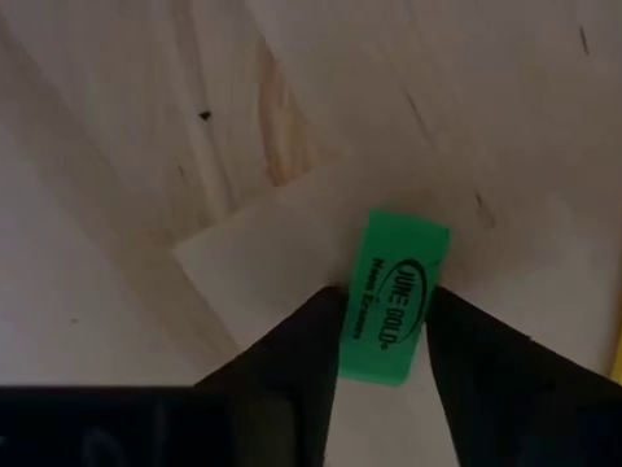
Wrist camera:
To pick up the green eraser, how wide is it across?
18 mm
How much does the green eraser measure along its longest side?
40 mm
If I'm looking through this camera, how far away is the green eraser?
92 mm
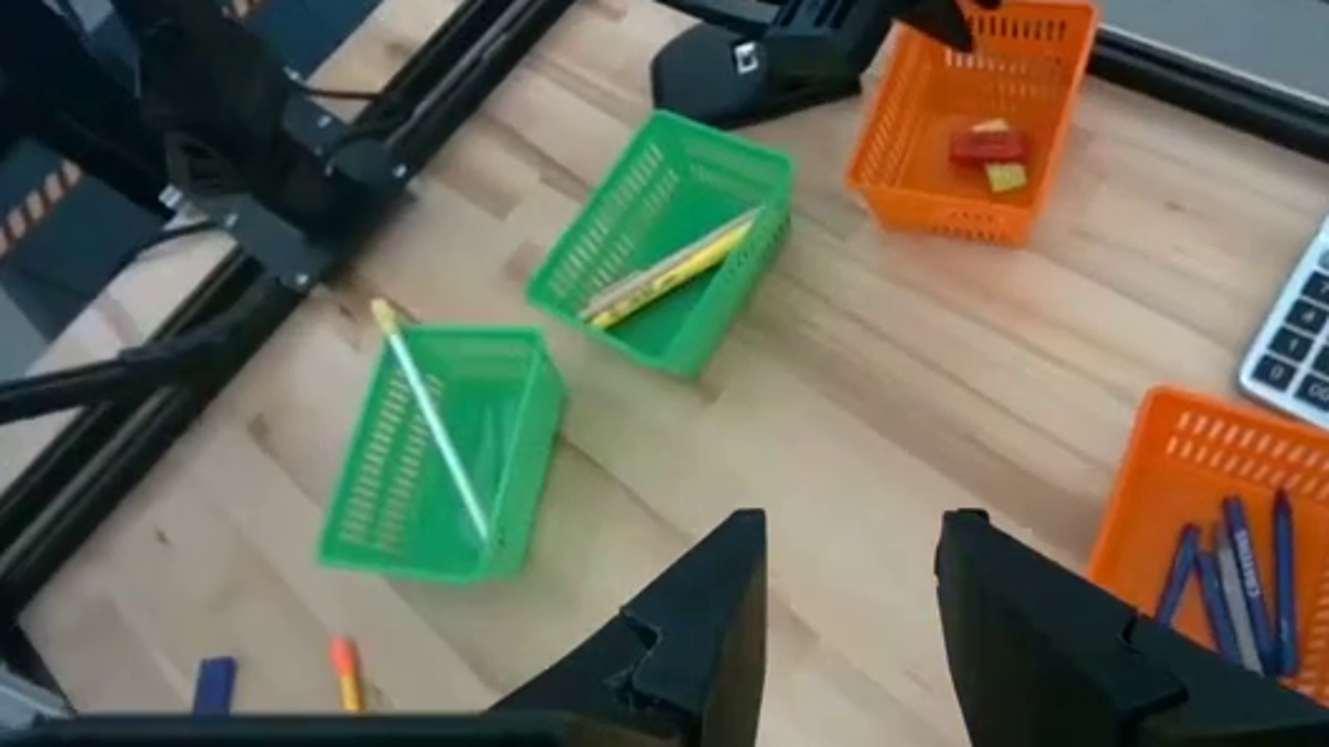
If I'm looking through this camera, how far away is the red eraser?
509 mm
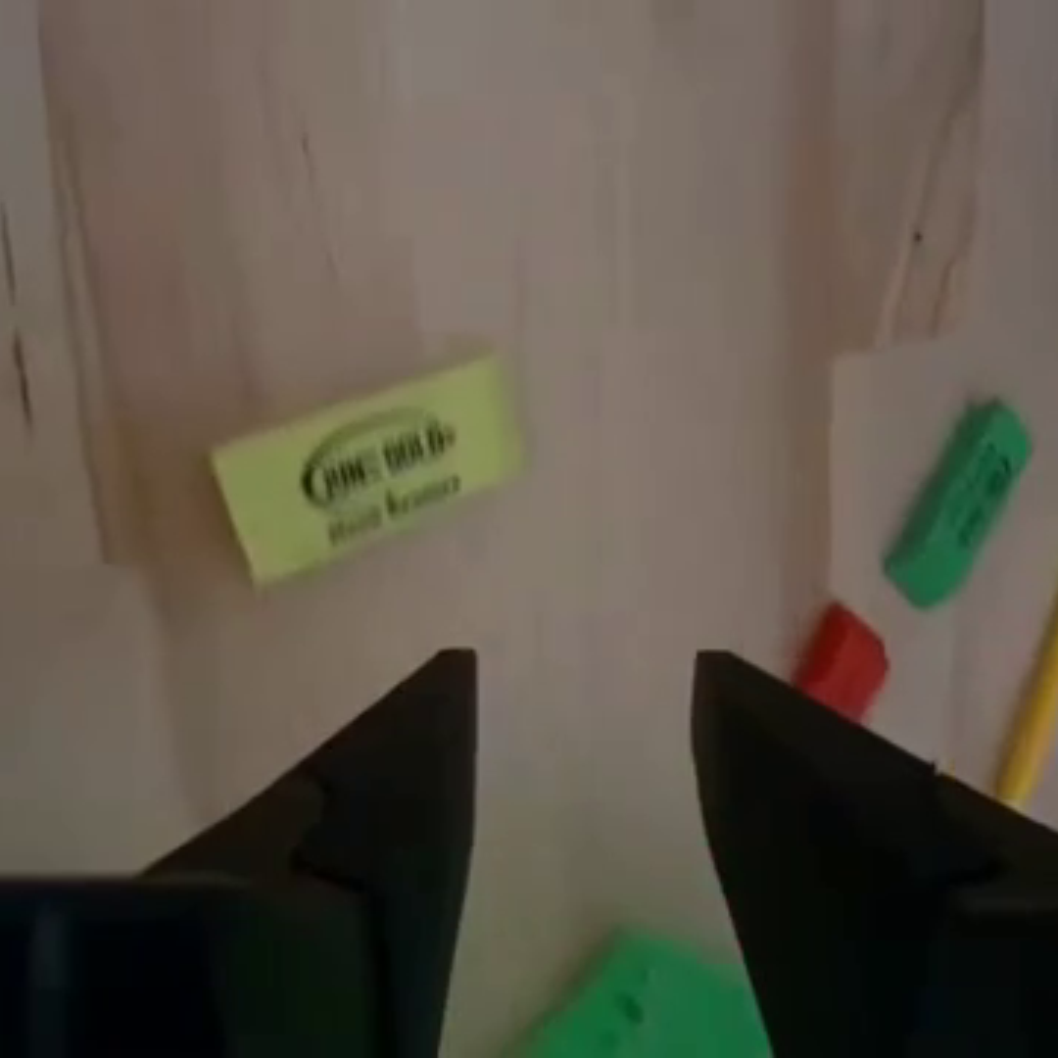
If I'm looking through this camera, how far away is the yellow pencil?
256 mm
